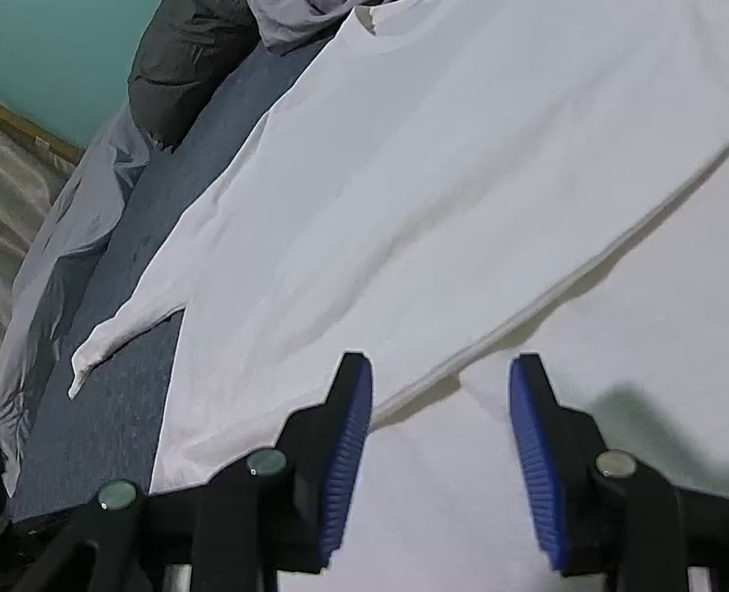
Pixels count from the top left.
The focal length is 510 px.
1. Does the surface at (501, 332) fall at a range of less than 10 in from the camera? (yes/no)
yes
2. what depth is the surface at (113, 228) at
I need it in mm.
about 1157 mm
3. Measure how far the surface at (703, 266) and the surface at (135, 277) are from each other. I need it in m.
about 0.737 m
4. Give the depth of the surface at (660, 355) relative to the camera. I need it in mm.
about 119 mm
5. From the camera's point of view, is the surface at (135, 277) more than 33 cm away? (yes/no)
yes
